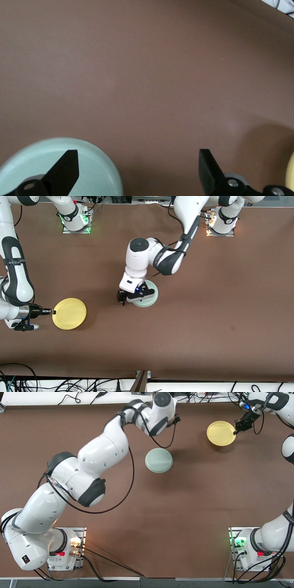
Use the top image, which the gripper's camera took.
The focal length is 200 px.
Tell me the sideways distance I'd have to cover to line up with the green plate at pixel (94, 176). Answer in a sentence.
To line the gripper up with the green plate at pixel (94, 176), it needs to move 7.0 centimeters to the left.
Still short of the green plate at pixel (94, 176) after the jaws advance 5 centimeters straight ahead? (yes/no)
yes
